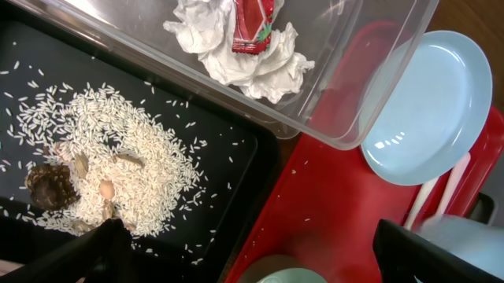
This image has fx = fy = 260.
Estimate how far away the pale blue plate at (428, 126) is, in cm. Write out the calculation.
Physical size ≈ 19.4 cm
Opposite edges: (395, 183), (475, 43)
Apparent size = √((475 − 395)² + (183 − 43)²) = 161 px
Depth = focal length × physical size ÷ apparent size = 260 × 19.4 ÷ 161 = 31.3 cm
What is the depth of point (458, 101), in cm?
33.1
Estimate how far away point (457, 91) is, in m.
0.329
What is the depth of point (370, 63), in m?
0.221
